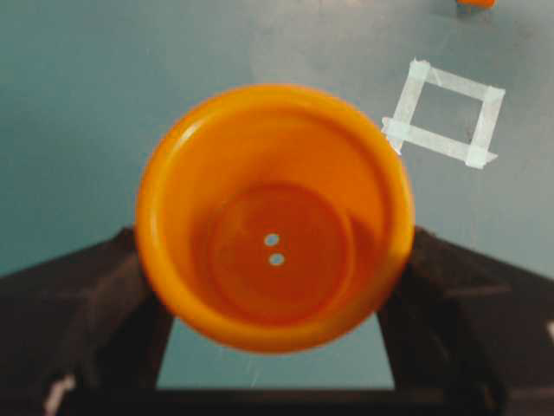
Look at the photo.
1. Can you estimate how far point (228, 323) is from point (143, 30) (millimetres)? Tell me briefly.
310 mm
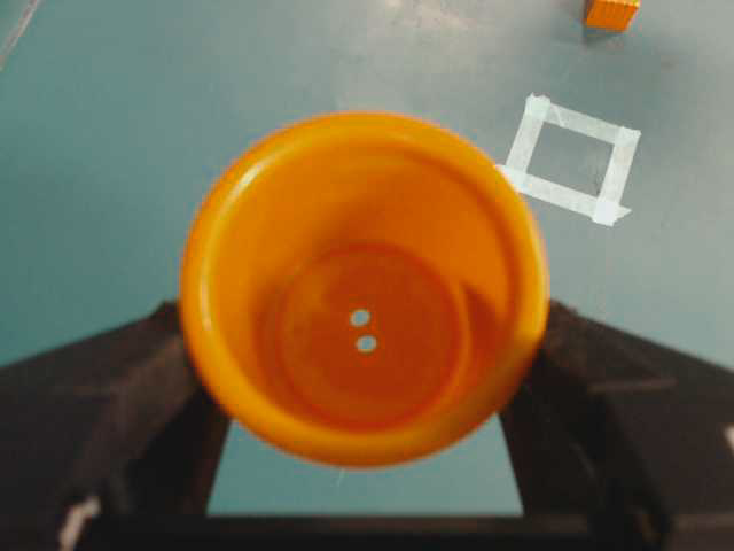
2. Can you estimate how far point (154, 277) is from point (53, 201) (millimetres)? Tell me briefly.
71 mm
